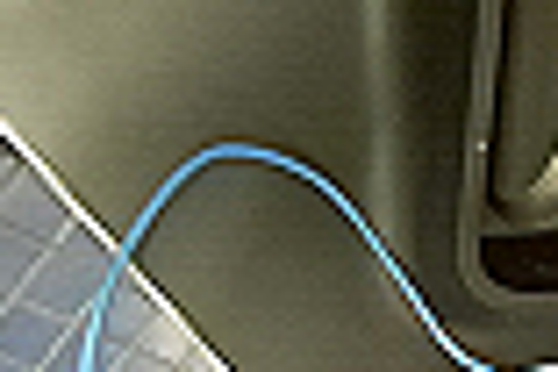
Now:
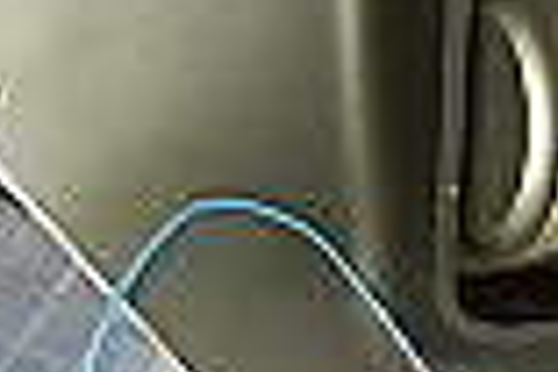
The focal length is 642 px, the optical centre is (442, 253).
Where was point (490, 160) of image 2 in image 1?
[522, 113]
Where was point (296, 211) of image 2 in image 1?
[313, 162]
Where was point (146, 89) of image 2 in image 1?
[151, 22]
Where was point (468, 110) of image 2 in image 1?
[502, 58]
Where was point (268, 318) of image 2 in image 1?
[279, 277]
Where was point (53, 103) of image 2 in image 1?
[48, 34]
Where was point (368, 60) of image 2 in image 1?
out of view
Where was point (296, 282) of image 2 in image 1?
[310, 240]
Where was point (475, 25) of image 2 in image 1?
out of view
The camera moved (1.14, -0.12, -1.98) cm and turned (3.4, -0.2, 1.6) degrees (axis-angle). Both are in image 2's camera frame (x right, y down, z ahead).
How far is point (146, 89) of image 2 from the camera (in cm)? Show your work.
In image 1: (151, 22)
Lens distortion: small
Without the rotation = (151, 22) rotated by (-3.4, 0.2, -1.6) degrees = (153, 72)
Disparity in y = 72 - 89 = -17 px
Pixels from centre = 72 - 253 = -181 px
Depth = (focal length · move down - pixels from centre · move ahead) / disparity = (642 · (-0.12) - (-181) · (-1.98)) / (-17) = (-77.04 - 358.38) / (-17) = -435.42 / (-17) = 25.6 cm
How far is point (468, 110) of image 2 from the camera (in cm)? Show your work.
In image 1: (502, 58)
Lens distortion: small
Without the rotation = (502, 58) rotated by (-3.4, 0.2, -1.6) degrees = (498, 97)
Disparity in x = 498 - 468 = 30 px
Pixels from centre = 498 - 442 = 56 px
Depth = (focal length · move right - pixels from centre · move ahead) / disparity = (642 · 1.14 - 56 · (-1.98)) / 30 = (731.88 - (-110.88)) / 30 = 842.76 / 30 = 28.1 cm
